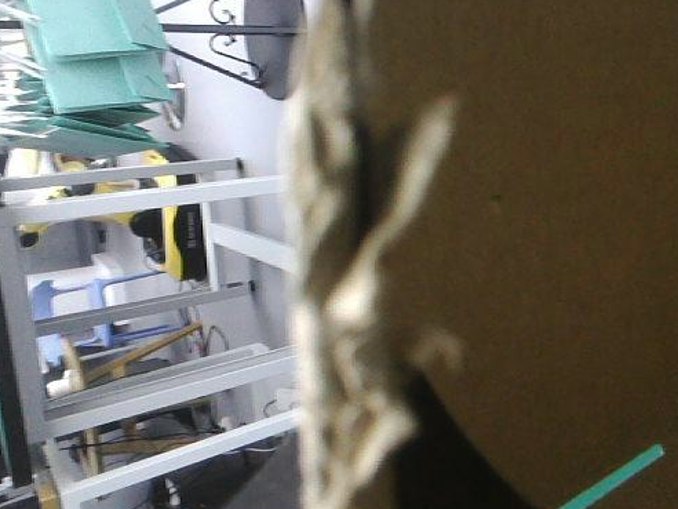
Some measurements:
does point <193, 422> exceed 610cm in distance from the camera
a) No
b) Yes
a) No
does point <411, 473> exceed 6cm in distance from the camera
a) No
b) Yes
b) Yes
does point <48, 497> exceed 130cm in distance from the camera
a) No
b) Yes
b) Yes
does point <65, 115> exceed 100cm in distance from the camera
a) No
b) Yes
b) Yes
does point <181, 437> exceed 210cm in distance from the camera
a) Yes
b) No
a) Yes
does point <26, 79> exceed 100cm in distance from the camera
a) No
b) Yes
b) Yes
